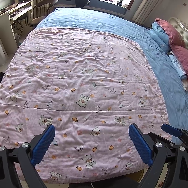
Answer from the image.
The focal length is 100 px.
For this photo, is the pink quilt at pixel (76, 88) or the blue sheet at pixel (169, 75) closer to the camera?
the pink quilt
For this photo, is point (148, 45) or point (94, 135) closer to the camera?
point (94, 135)
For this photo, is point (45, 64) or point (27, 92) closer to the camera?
point (27, 92)
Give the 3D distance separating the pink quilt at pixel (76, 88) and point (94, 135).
22 cm
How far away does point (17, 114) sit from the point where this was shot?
30 cm
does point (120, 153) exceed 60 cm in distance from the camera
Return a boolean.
false
